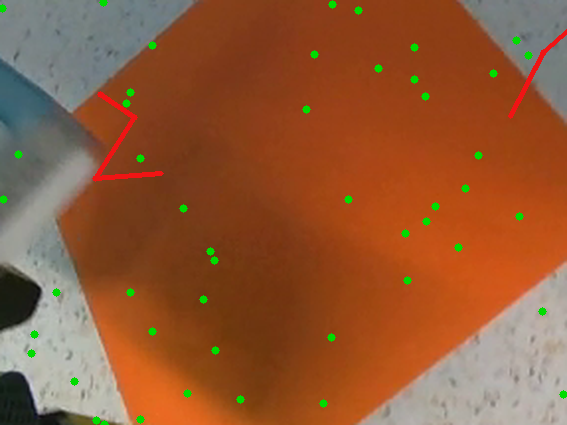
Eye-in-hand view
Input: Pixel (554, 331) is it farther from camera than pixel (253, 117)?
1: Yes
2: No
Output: 2
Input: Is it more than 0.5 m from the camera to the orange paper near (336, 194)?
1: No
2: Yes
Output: 1
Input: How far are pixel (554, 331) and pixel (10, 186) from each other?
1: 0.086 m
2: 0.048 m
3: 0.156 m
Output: 3
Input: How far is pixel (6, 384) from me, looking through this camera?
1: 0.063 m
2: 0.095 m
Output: 2
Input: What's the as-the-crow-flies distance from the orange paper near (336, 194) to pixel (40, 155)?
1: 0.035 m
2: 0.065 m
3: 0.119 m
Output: 3
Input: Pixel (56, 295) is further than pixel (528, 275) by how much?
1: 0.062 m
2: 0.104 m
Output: 2
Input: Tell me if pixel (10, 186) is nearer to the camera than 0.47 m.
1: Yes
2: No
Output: 1
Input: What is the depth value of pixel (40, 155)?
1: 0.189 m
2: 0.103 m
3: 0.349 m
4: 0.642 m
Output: 1
